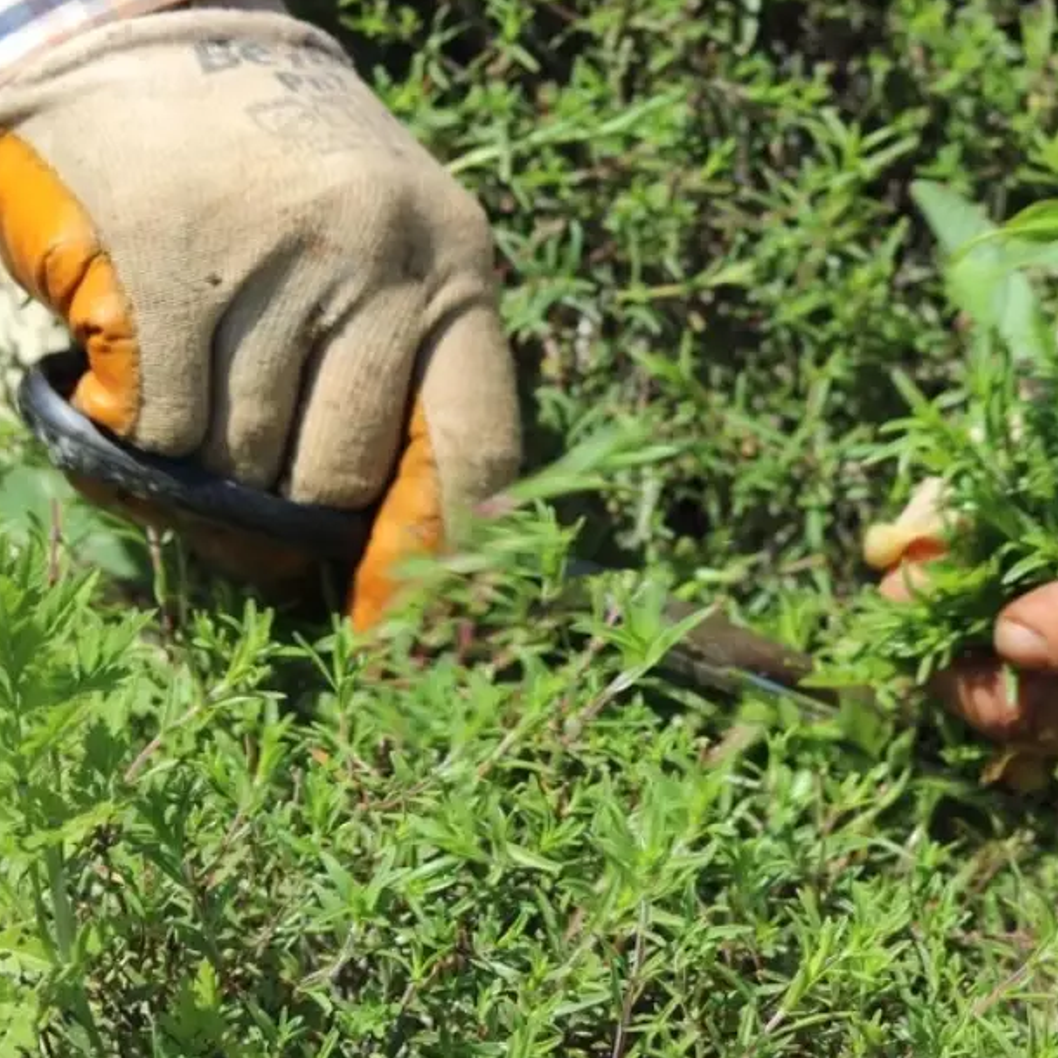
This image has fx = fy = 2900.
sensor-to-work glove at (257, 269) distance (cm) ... 67
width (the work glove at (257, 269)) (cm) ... 11
